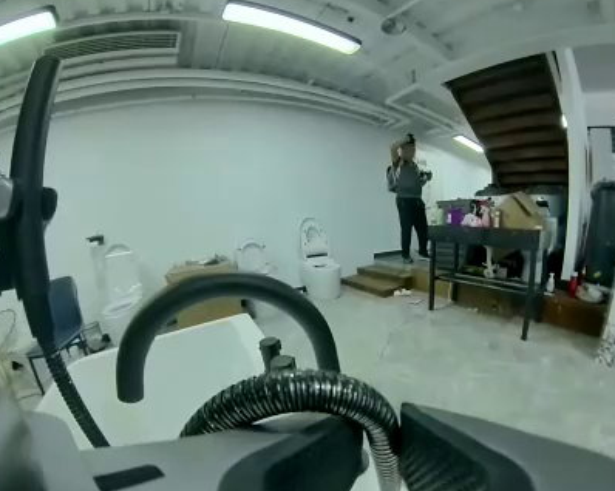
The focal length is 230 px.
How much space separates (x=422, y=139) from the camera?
12.776ft

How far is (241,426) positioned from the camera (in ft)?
0.23

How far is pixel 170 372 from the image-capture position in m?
0.73

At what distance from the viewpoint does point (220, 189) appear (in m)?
2.68

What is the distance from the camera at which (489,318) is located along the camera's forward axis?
1.55 meters

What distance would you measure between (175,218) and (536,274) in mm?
3643

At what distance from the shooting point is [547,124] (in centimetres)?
174.4

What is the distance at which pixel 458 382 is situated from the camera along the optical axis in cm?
92.1

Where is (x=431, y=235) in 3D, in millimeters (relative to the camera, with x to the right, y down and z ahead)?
(1081, -125, 1875)

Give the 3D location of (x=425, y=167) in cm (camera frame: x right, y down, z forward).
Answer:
(208.8, -154.5, 394.8)

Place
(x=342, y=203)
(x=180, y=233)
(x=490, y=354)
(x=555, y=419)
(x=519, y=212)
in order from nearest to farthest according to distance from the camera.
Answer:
(x=555, y=419), (x=490, y=354), (x=519, y=212), (x=180, y=233), (x=342, y=203)

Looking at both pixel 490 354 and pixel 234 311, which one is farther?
pixel 234 311

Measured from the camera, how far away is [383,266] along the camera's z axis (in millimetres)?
3291

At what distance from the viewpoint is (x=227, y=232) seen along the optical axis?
2.72 meters

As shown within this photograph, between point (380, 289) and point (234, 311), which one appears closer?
point (234, 311)

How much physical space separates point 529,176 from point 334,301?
3.48m

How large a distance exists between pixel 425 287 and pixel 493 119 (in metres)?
2.49

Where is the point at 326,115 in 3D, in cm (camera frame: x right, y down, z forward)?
(18.3, -180.3, 315.4)

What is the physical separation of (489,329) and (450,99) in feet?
9.78

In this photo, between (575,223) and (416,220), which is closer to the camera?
(575,223)

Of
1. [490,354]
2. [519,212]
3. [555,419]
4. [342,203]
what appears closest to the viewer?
[555,419]

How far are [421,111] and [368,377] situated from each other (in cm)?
357.0

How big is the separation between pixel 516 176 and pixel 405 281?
2.59 metres
